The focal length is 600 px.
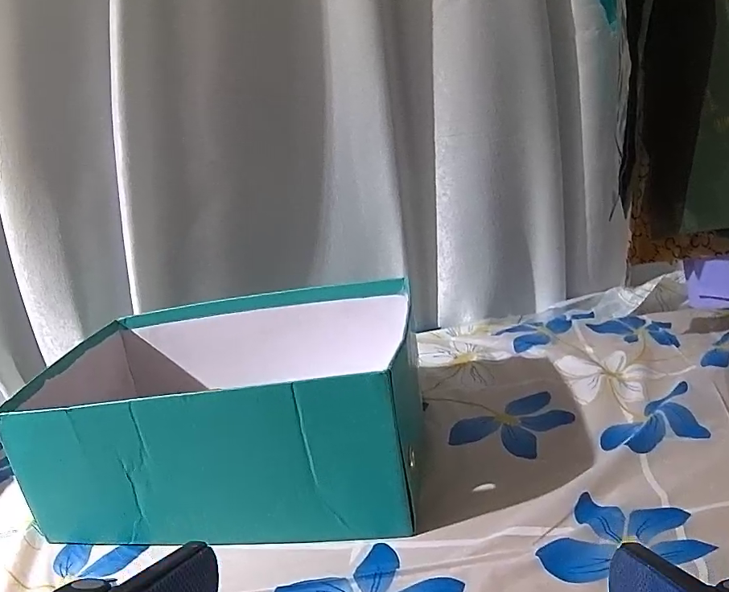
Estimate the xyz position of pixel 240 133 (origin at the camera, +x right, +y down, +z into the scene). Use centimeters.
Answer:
(-13.2, -17.5, 61.4)

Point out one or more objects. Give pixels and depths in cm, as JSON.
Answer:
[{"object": "white curtain", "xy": [162, 105], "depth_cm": 57.7}]

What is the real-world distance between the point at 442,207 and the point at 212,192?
0.250m

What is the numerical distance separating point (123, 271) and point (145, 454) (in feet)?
1.118

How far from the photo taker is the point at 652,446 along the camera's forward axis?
381 millimetres

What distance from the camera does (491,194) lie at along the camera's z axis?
647 millimetres

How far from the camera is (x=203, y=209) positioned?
0.626 metres

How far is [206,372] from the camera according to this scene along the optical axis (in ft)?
1.817

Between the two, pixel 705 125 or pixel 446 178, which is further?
pixel 446 178

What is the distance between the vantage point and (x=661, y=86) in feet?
1.357

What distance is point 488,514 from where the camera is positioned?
35.1cm

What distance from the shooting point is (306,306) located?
52.3 cm

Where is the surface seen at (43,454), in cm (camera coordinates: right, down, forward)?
(-21.9, 9.7, 35.5)

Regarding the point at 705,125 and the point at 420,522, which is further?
the point at 705,125

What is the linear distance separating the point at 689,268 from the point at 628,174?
0.423ft

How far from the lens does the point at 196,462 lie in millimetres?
340

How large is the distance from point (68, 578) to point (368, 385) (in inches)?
9.81
